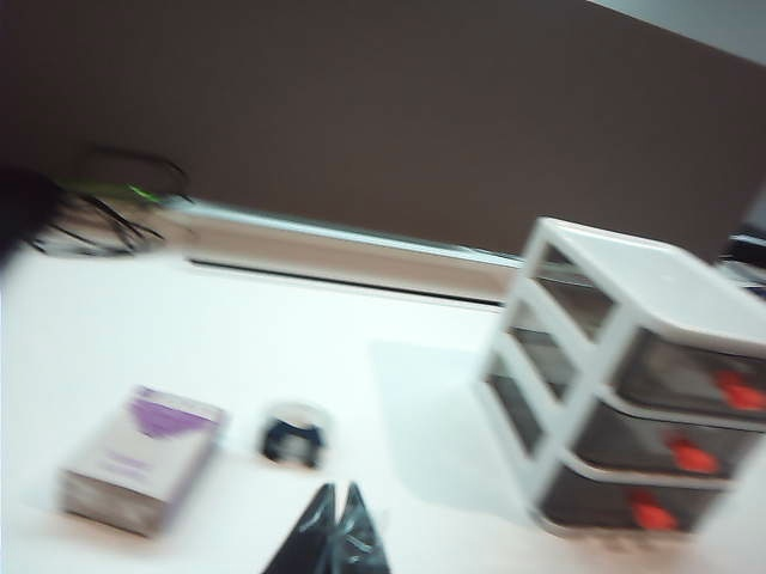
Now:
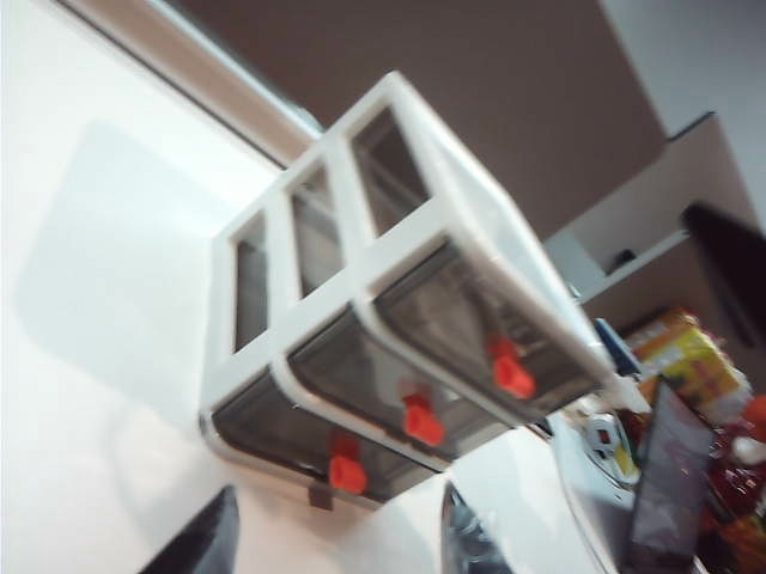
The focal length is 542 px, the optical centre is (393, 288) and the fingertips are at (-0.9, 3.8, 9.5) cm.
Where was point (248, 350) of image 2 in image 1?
[538, 453]
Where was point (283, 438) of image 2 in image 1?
[593, 507]
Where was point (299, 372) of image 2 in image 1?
[584, 456]
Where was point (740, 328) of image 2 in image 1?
out of view
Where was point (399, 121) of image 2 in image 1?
[564, 253]
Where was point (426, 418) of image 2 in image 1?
[695, 453]
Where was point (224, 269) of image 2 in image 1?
[490, 401]
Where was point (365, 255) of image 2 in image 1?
[588, 358]
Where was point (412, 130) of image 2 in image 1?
[578, 257]
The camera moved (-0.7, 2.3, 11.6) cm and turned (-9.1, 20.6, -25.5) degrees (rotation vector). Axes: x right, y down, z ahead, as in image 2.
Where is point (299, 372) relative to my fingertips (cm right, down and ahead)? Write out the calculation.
Match in image 1: (584, 456)
Lens distortion: small
Corrected for the turn = (584, 456) rotated by (9.1, -20.6, 25.5) degrees = (319, 382)
Shift in x = 319 - 299 = 20 px
Pixels from centre = 319 - 393 = -74 px
Depth = (focal length × move right - pixels from centre × move ahead) / shift = (542 × (-0.7) - (-74) × 11.6) / 20 = (-379.4 - (-858.4)) / 20 = 479 / 20 = 23.9 cm
Right of the camera = (x - centre x) × depth / focal length = (299 - 393) × 23.9 / 542 = -4.1 cm
Down from the camera = (y - centre y) × depth / focal length = (372 - 288) × 23.9 / 542 = 3.7 cm
From the fingertips = (right, down, depth) - fingertips = (-4.1, 3.7, 23.9) - (-0.9, 3.8, 9.5) = (-3.2, -0.1, 14.4) cm
Would the fingertips close on that exact spot? no
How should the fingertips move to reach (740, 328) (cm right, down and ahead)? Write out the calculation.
Match in image 1: out of view, so can't triangulate
Depth ≈ 26.1 cm
Right of the camera = (x - centre x) × depth / focal length = (740 - 393) × 26.1 / 542 = 16.7 cm
Down from the camera = (y - centre y) × depth / focal length = (328 - 288) × 26.1 / 542 = 1.9 cm
From the fingertips = (right, down, depth) - fingertips = (16.7, 1.9, 26.1) - (-0.9, 3.8, 9.5) = (17.6, -1.9, 16.6) cm
Would the fingertips close on that exact spot? no
